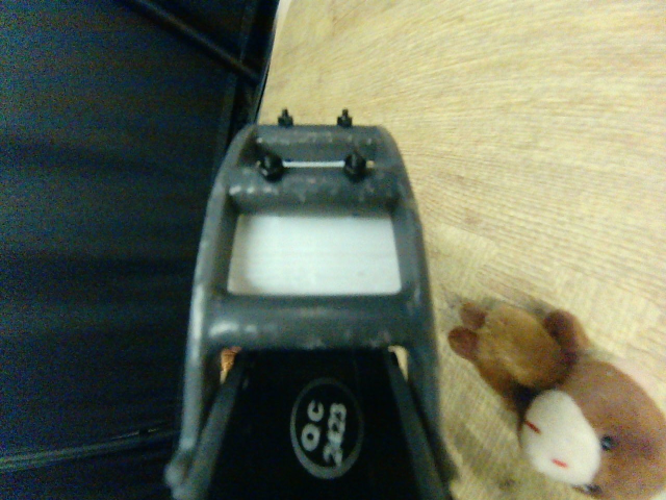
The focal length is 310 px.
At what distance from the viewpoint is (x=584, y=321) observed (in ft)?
0.379
